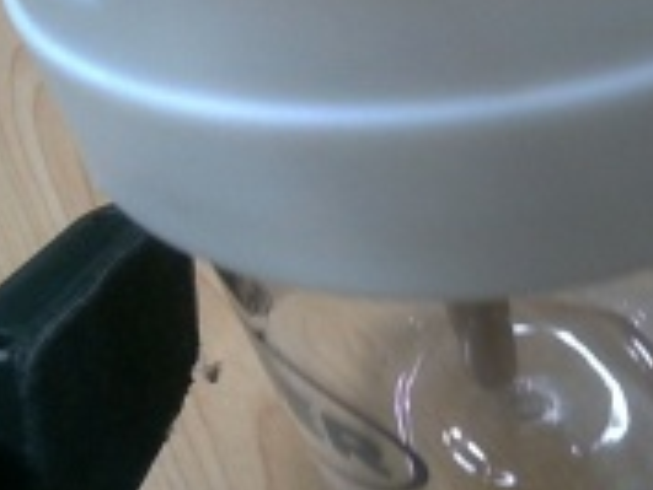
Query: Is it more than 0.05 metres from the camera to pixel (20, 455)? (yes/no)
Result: yes
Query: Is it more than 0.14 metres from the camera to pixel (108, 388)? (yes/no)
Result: no
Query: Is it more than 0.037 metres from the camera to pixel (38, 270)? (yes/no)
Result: yes
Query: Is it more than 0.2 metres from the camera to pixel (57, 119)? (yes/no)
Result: yes
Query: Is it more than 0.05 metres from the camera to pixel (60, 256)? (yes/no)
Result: yes
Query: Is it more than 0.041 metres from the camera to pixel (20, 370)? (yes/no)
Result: yes
